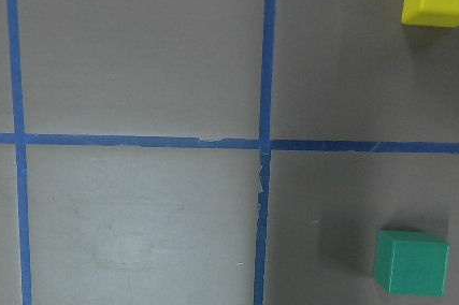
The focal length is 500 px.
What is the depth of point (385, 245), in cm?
46.2
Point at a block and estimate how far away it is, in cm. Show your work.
Location: (412, 259)
Edges: (375, 261), (447, 265)
Apparent size = √((447 - 375)² + (265 - 261)²) = 72 px
Actual size ≈ 6.2 cm
Depth = focal length × actual size / apparent size = 500 × 6.2 / 72 = 43.1 cm
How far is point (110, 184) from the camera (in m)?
0.492
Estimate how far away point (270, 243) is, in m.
0.495
